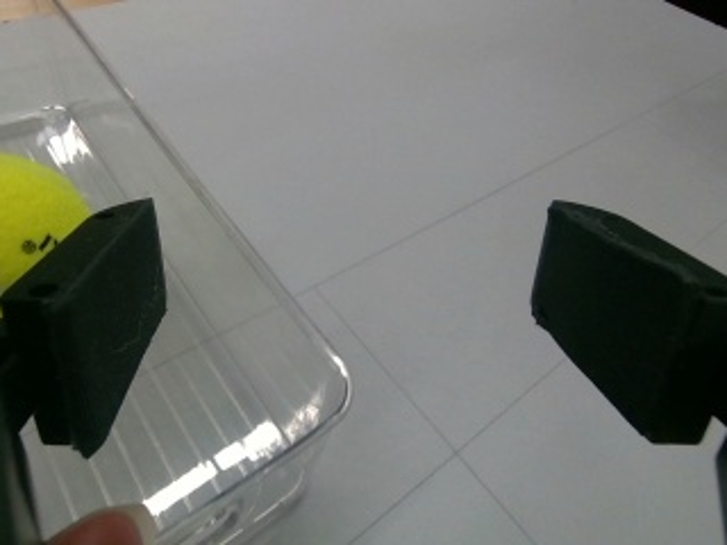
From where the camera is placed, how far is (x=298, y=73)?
0.336 meters

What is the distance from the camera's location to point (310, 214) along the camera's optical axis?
252mm

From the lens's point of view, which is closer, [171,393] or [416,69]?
[171,393]

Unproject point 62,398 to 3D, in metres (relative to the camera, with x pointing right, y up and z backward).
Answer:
(-0.045, -0.019, -0.069)

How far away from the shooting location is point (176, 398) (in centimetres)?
17.7

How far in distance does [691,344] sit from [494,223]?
8.07 inches

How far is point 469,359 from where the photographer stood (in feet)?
0.710

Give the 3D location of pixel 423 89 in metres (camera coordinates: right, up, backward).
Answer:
(0.041, 0.129, -0.351)

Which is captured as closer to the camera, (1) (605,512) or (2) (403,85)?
(1) (605,512)

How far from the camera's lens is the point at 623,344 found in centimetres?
8.6

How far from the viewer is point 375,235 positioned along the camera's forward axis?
0.826 feet

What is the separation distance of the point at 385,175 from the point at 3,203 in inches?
7.51

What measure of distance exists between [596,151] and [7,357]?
358mm

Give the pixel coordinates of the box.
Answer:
(291, 341)

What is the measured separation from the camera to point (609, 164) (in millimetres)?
337

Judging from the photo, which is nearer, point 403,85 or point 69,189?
point 69,189

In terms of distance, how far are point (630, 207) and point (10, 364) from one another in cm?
32.6

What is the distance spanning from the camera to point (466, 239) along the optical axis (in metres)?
0.264
